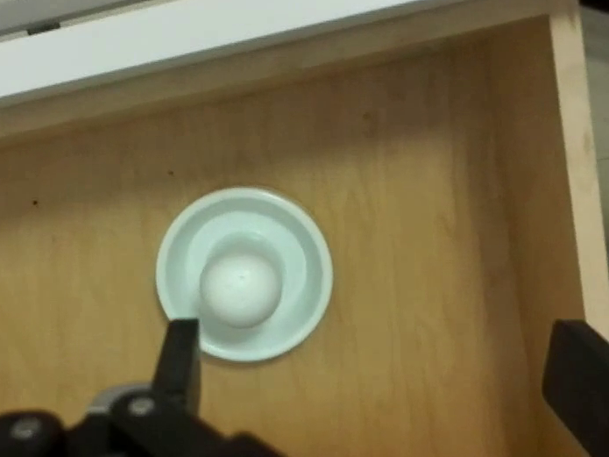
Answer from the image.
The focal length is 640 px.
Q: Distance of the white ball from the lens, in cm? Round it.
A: 32
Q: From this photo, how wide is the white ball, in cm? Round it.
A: 4
